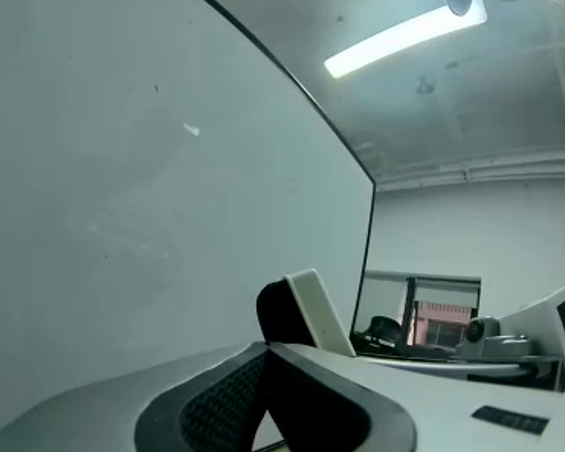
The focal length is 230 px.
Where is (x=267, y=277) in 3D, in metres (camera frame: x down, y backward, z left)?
(0.101, -0.445, 0.028)

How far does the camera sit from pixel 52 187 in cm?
19.3

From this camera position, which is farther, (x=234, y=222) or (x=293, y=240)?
(x=293, y=240)

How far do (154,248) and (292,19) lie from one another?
2.766 metres

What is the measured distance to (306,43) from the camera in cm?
216.4

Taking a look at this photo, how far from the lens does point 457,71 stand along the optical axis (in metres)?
1.383

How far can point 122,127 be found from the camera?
25.4cm

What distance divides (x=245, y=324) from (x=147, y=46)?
1.639 ft

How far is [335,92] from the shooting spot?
231.1 centimetres

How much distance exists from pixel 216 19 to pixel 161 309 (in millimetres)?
540

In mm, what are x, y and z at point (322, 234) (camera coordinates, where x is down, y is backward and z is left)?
(22, -599, -106)

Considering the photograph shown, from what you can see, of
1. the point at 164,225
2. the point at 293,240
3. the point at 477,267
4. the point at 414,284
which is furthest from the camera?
the point at 414,284

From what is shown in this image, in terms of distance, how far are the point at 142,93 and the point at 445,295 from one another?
3021mm

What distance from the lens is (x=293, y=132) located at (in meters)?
0.518

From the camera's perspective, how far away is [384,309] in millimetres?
2616

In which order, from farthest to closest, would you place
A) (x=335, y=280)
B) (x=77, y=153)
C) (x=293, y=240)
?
1. (x=335, y=280)
2. (x=293, y=240)
3. (x=77, y=153)

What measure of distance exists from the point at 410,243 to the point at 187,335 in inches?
112.45

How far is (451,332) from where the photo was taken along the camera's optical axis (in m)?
2.110

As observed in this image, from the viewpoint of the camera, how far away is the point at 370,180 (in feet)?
2.832

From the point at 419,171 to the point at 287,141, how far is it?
2663 mm

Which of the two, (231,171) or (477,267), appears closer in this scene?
(231,171)

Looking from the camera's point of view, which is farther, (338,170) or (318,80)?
(318,80)

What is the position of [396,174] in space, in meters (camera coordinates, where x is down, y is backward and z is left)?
(-0.644, -2.748, -1.440)
